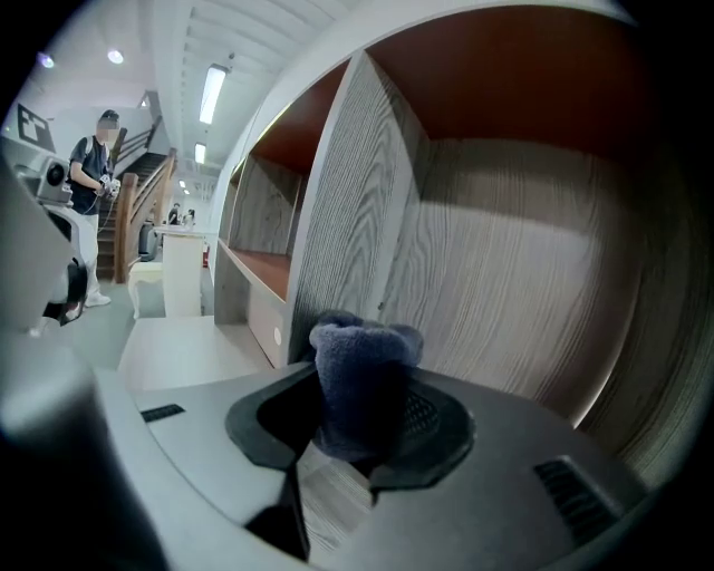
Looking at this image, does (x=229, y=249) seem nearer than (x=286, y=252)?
Yes

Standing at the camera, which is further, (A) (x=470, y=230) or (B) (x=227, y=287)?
(B) (x=227, y=287)

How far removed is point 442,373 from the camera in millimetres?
159

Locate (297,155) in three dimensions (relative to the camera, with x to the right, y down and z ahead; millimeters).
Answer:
(-110, -239, 270)

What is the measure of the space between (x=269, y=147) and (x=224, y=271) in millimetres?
482

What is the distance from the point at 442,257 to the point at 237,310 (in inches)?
28.61

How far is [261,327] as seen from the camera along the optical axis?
0.51m

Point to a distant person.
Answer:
(94, 168)

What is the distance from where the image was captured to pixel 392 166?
12.7cm

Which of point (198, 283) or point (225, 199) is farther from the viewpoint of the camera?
point (198, 283)

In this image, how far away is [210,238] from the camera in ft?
3.58

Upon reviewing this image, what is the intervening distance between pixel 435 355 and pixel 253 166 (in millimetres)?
450

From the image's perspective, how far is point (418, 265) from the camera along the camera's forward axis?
0.18 metres

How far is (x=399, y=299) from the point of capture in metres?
0.20

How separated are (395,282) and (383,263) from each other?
0.04m

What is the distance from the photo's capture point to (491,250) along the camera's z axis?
0.445 ft

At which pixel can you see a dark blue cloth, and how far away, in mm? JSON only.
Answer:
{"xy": [362, 368], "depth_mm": 71}

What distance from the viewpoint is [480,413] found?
0.04 m

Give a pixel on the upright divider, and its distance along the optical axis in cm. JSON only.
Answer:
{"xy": [347, 201], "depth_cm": 10.5}

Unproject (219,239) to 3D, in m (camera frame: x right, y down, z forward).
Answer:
(-0.449, -0.137, 0.464)
